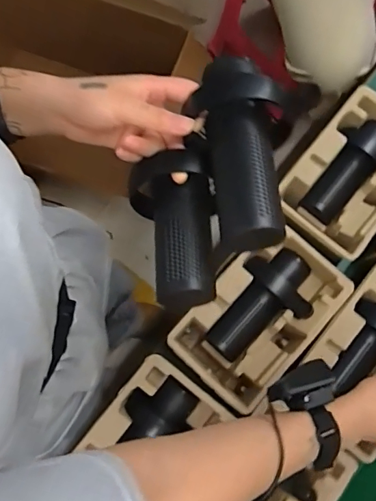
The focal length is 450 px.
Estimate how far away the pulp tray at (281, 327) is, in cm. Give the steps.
Endpoints: (315, 250), (202, 381)
Actual size ≈ 24.8 cm
Apparent size = √((315 − 202)² + (381 − 250)²) = 173 px
Depth = focal length × actual size ÷ apparent size = 450 × 24.8 ÷ 173 = 64.5 cm
